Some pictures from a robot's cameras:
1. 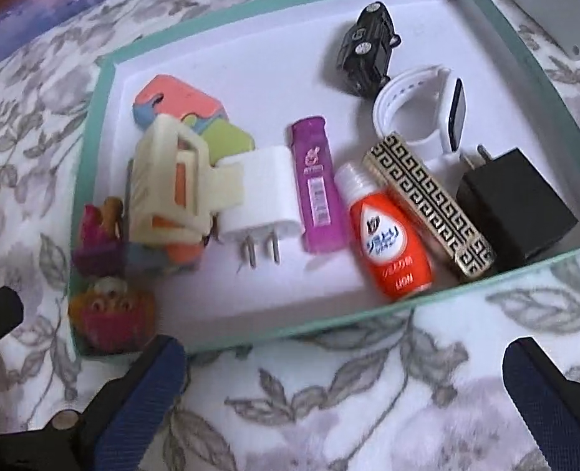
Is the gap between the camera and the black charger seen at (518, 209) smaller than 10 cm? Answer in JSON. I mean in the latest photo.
{"estimate": false}
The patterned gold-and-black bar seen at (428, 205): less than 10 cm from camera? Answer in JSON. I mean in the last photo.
{"estimate": false}
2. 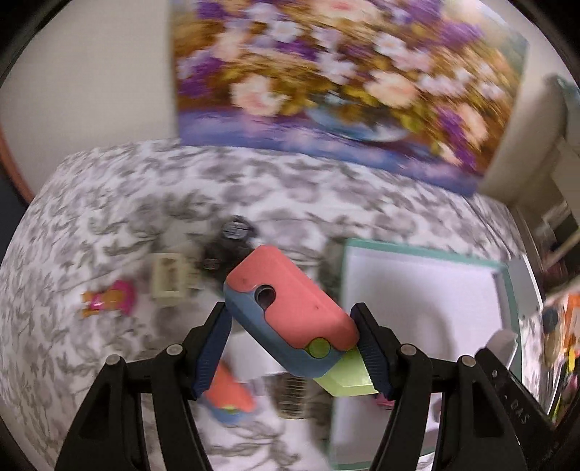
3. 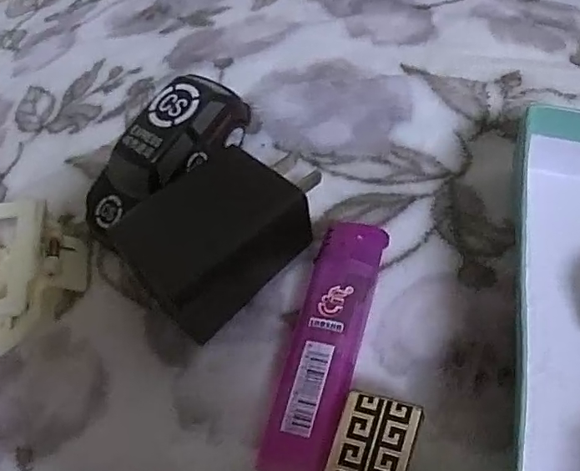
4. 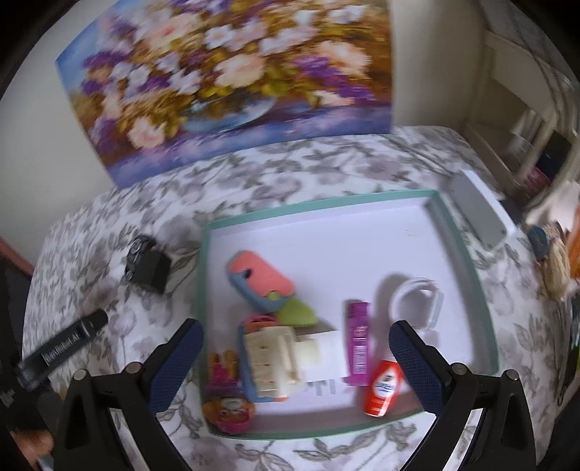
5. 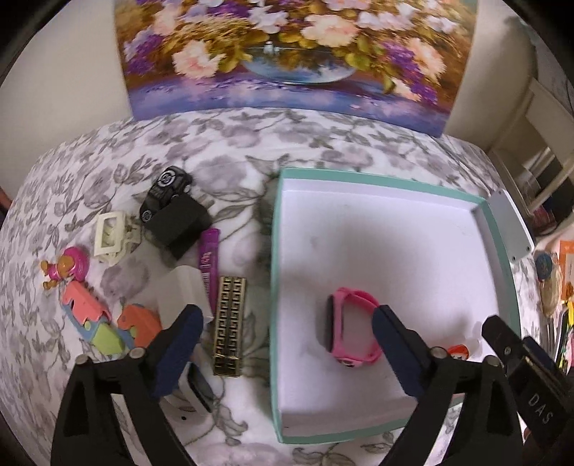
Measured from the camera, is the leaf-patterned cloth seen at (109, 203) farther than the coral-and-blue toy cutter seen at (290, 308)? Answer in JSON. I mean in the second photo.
{"estimate": true}
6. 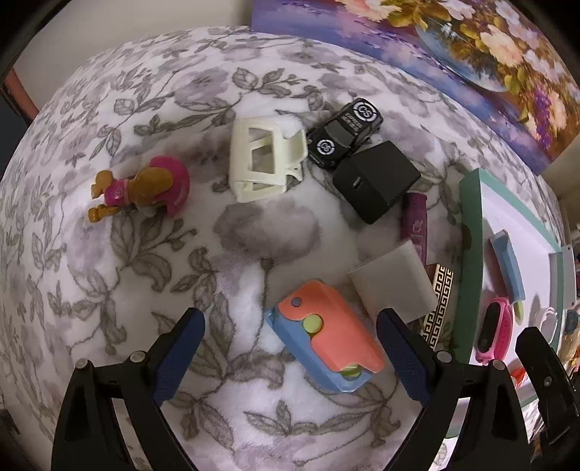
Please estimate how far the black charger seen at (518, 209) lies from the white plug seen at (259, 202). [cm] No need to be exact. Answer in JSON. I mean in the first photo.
{"estimate_cm": 12}
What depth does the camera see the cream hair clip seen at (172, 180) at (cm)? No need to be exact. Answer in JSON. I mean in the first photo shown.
{"estimate_cm": 15}
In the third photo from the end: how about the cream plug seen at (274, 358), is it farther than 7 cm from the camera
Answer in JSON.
{"estimate": true}
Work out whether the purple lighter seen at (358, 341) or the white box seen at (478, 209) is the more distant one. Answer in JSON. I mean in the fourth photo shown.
{"estimate": "white box"}
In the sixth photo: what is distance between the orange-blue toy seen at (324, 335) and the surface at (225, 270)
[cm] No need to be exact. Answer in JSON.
{"estimate_cm": 7}
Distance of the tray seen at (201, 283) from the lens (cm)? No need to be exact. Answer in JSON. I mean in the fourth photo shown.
{"estimate_cm": 22}
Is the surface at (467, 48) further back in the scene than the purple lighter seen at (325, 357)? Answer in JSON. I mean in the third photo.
{"estimate": true}
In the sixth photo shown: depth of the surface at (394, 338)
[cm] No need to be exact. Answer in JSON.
{"estimate_cm": 9}
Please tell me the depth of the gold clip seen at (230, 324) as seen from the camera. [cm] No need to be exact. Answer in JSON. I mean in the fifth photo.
{"estimate_cm": 16}
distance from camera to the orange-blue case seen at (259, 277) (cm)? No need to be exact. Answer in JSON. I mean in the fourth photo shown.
{"estimate_cm": 22}
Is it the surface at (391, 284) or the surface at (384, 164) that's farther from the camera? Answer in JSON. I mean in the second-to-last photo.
{"estimate": "surface at (384, 164)"}
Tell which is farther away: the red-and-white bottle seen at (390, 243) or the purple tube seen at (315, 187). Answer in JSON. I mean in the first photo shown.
{"estimate": "purple tube"}
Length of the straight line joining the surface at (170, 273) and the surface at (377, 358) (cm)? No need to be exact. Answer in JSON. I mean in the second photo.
{"estimate_cm": 21}
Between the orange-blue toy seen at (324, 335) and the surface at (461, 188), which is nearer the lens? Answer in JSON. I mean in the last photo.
{"estimate": "orange-blue toy seen at (324, 335)"}
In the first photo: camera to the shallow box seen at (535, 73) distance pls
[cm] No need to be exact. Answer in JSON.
{"estimate_cm": 19}
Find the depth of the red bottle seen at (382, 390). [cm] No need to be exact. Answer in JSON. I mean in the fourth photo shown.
{"estimate_cm": 16}
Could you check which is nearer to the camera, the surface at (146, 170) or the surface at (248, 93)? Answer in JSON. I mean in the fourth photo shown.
{"estimate": "surface at (248, 93)"}
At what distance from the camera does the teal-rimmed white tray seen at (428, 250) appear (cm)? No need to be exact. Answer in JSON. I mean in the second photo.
{"estimate_cm": 23}
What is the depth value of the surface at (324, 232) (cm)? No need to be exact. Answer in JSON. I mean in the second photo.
{"estimate_cm": 26}
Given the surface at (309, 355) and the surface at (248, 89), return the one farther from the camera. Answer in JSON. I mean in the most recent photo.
{"estimate": "surface at (248, 89)"}
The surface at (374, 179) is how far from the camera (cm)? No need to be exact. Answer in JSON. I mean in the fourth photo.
{"estimate_cm": 29}
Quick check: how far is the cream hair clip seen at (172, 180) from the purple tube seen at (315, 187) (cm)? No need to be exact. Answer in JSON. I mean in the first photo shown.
{"estimate_cm": 8}
